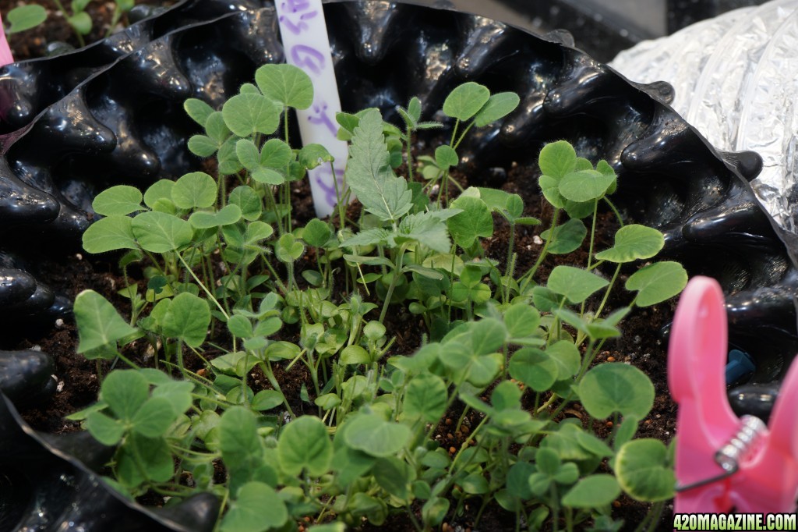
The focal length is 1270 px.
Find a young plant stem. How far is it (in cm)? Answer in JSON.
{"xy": [542, 253], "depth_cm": 42.8}
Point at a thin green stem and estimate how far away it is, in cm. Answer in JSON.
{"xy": [203, 287], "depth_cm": 41.7}
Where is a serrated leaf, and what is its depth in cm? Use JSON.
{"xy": [376, 172], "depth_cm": 41.8}
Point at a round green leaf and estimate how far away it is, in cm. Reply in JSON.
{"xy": [633, 244], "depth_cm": 40.6}
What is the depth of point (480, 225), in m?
0.42
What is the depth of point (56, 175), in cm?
45.7
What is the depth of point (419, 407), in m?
0.36
